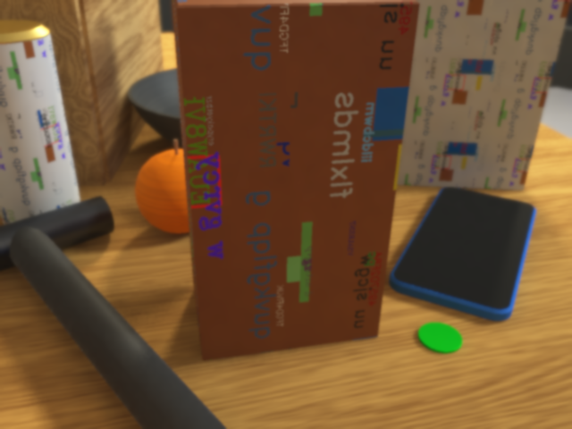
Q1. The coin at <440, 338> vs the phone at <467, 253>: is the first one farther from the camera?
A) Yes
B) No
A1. B

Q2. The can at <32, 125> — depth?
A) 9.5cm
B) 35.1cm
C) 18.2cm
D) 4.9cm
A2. B

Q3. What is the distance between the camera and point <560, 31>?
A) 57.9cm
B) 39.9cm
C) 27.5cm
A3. B

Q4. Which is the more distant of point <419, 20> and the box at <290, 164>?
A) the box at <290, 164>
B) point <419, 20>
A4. B

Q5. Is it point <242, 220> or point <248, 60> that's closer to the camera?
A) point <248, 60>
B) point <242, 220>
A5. A

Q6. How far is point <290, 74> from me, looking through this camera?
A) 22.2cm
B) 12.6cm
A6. A

